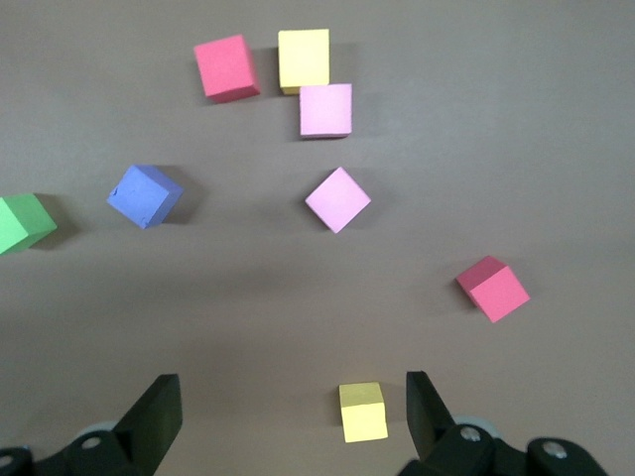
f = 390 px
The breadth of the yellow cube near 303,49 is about 6.0 centimetres.
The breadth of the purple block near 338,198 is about 6.3 centimetres.
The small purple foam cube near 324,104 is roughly 6.4 centimetres across.
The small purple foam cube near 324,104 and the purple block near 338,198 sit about 11.8 centimetres from each other.
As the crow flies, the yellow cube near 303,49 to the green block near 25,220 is 43.2 centimetres.
